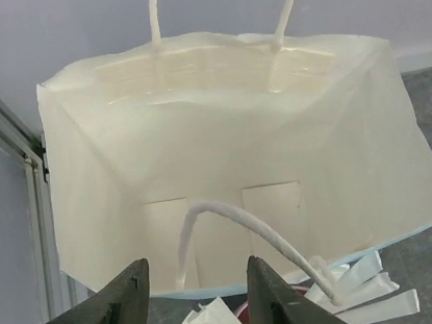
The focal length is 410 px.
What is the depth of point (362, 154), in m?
0.30
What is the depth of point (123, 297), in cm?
10.2
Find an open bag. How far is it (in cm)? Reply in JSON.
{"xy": [237, 162], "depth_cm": 42.7}
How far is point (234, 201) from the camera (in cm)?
49.6
